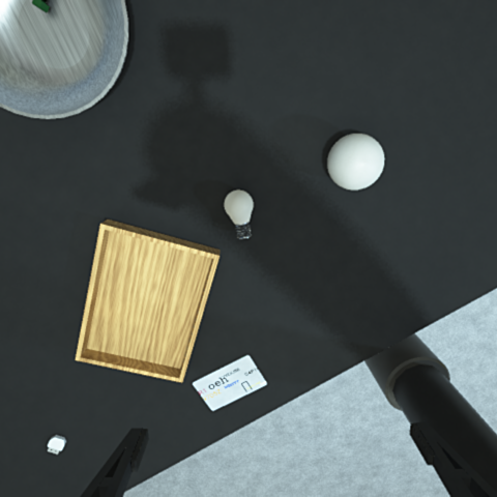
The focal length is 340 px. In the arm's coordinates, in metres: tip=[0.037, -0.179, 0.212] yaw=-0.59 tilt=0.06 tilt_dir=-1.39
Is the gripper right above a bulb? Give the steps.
Bulb: pixel (239, 211)
Going straight down, the gripper lands at: (248, 232)
Error right in the picture ≈ -0.010 m
Error up in the picture ≈ 0.032 m
Picture right, in the arm's axes = (cos(yaw), sin(yaw)) = (cos(-0.59), sin(-0.59)) = (0.831, -0.556)
Picture up, in the arm's axes = (-sin(yaw), cos(yaw)) = (0.556, 0.831)
Move = error right × picture right + error up × picture up = -0.010 × (0.831, -0.556) + 0.032 × (0.556, 0.831) = (0.009, 0.032) m
Target = tip + move = (0.037, -0.179) + (0.009, 0.032) = (0.046, -0.147) m
Length of the move = √(0.009² + 0.032²) = 0.033 m
Lined up (within 0.02 m)? 0.033 ≥ 0.02, so no
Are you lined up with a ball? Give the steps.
Ball: pixel (355, 162)
Going straight down, the gripper lands at: (248, 232)
Error right in the picture ≈ 0.101 m
Error up in the picture ≈ 0.082 m
Picture right, in the arm's axes = (cos(yaw), sin(yaw)) = (cos(-0.59), sin(-0.59)) = (0.831, -0.556)
Picture up, in the arm's axes = (-sin(yaw), cos(yaw)) = (0.556, 0.831)
Move = error right × picture right + error up × picture up = 0.101 × (0.831, -0.556) + 0.082 × (0.556, 0.831) = (0.130, 0.012) m
Target = tip + move = (0.037, -0.179) + (0.130, 0.012) = (0.167, -0.167) m
Length of the move = √(0.130² + 0.012²) = 0.131 m
Lined up (within 0.02 m)? 0.131 ≥ 0.02, so no
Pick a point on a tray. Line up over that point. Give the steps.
Tray: pixel (145, 300)
Going straight down, the gripper lands at: (248, 232)
Error right in the picture ≈ -0.126 m
Error up in the picture ≈ -0.082 m
Picture right, in the arm's axes = (cos(yaw), sin(yaw)) = (cos(-0.59), sin(-0.59)) = (0.831, -0.556)
Picture up, in the arm's axes = (-sin(yaw), cos(yaw)) = (0.556, 0.831)
Move = error right × picture right + error up × picture up = -0.126 × (0.831, -0.556) + (-0.082) × (0.556, 0.831) = (-0.150, 0.002) m
Target = tip + move = (0.037, -0.179) + (-0.150, 0.002) = (-0.113, -0.177) m
Length of the move = √((-0.150)² + 0.002²) = 0.150 m
Lined up already (within 0.02 m)? 0.150 ≥ 0.02, so no
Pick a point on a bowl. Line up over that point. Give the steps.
Bowl: pixel (34, 51)
Going straight down, the gripper lands at: (248, 232)
Error right in the picture ≈ -0.203 m
Error up in the picture ≈ 0.186 m
Picture right, in the arm's axes = (cos(yaw), sin(yaw)) = (cos(-0.59), sin(-0.59)) = (0.831, -0.556)
Picture up, in the arm's axes = (-sin(yaw), cos(yaw)) = (0.556, 0.831)
Move = error right × picture right + error up × picture up = -0.203 × (0.831, -0.556) + 0.186 × (0.556, 0.831) = (-0.065, 0.267) m
Target = tip + move = (0.037, -0.179) + (-0.065, 0.267) = (-0.028, 0.088) m
Length of the move = √((-0.065)² + 0.267²) = 0.275 m
Lined up already (within 0.02 m)? 0.275 ≥ 0.02, so no
